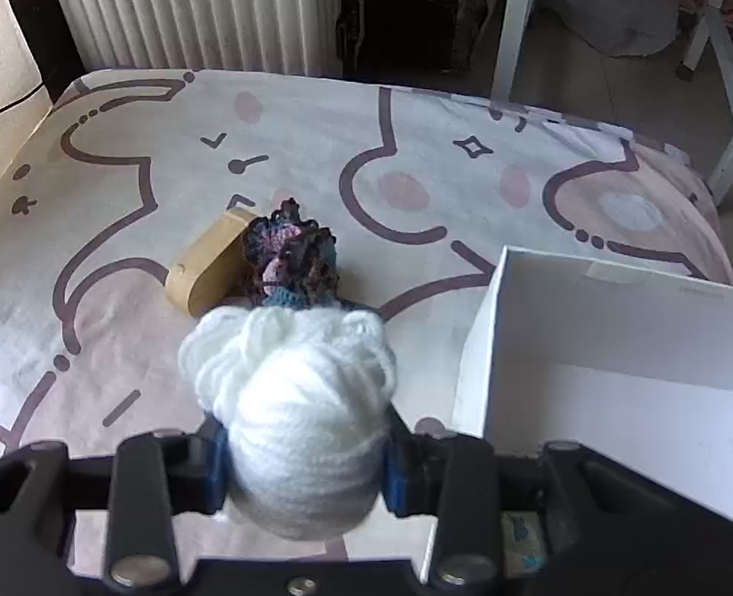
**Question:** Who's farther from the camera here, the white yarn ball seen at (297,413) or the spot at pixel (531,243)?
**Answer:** The spot at pixel (531,243).

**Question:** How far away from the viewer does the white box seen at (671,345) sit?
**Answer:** Roughly 33.6 centimeters.

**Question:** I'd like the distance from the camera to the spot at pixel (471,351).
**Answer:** Roughly 34.3 centimeters.

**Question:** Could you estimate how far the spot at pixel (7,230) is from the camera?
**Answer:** Roughly 42.8 centimeters.

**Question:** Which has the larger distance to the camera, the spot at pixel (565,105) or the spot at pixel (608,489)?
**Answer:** The spot at pixel (565,105).

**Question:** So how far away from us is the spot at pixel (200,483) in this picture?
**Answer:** Roughly 9.0 centimeters.

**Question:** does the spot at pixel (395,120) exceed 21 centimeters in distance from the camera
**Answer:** Yep.

